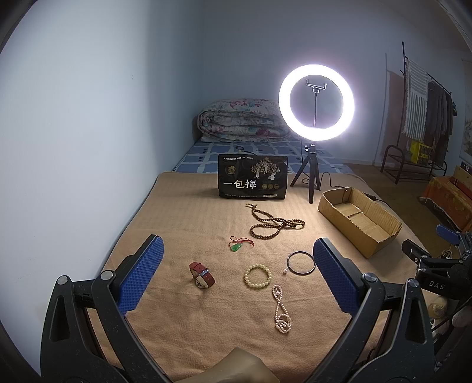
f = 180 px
When the black bag and the blue patterned sheet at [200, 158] are compared by camera distance, the farther is the blue patterned sheet.
The nearer to the camera, of the small black tripod at [310, 149] and the red-strap watch, is the red-strap watch.
The width across the black bag works out to 5.8 inches.
Judging from the image, the black bag is about 9.2 inches long.
